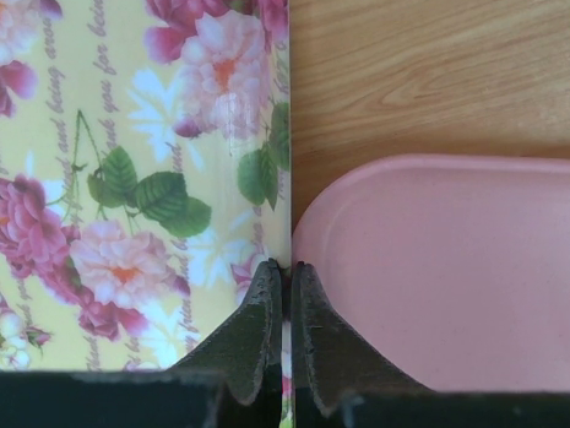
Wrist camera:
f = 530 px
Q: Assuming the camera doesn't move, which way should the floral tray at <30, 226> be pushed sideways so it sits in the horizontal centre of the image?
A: right
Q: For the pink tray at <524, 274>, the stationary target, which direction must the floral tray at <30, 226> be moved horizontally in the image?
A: right
